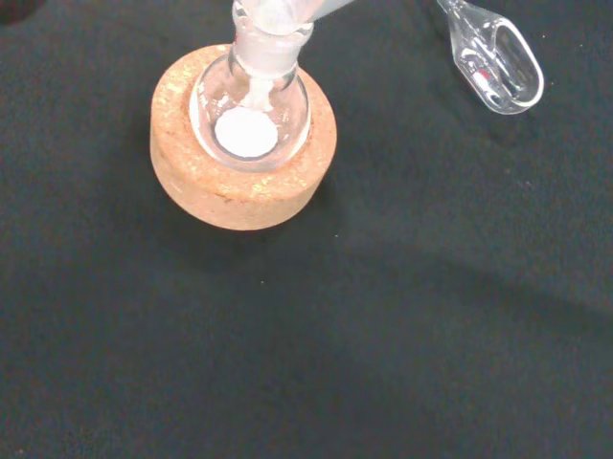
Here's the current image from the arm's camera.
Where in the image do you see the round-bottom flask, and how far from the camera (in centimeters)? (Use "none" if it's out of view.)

(x=250, y=114), 23.2 centimeters

